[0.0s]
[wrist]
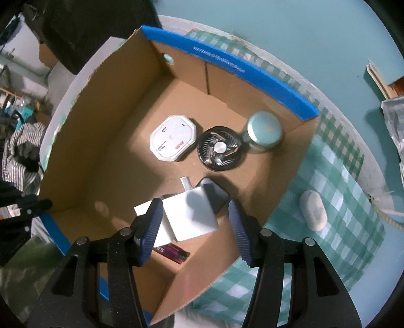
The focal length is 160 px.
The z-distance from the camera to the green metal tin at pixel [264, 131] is 15.5 centimetres.
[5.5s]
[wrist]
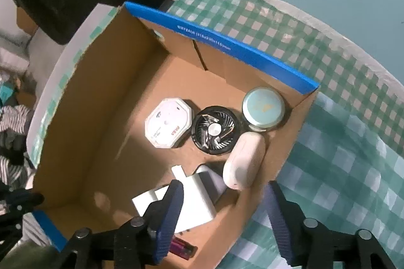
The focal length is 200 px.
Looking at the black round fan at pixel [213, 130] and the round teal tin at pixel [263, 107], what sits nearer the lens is the round teal tin.
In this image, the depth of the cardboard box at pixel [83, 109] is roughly 19.9 centimetres.
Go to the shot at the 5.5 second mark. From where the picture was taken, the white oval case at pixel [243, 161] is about 19.5 centimetres away.
